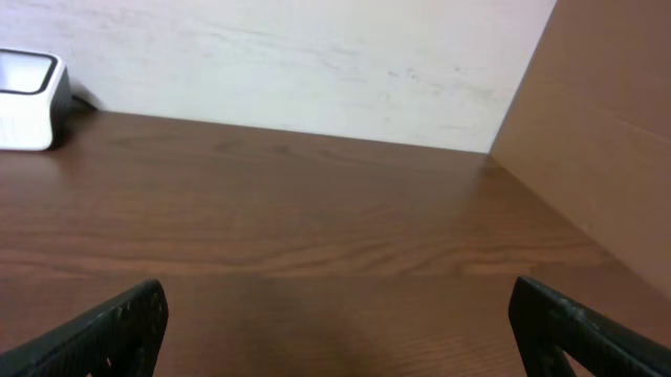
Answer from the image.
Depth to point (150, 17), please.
Roughly 0.475 metres from the viewpoint.
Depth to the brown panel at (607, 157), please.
Roughly 0.477 metres from the viewpoint.
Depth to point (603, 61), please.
Roughly 0.494 metres from the viewpoint.
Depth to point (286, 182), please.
Roughly 0.449 metres from the viewpoint.
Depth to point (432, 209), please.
Roughly 0.466 metres from the viewpoint.
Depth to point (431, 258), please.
Roughly 0.373 metres from the viewpoint.
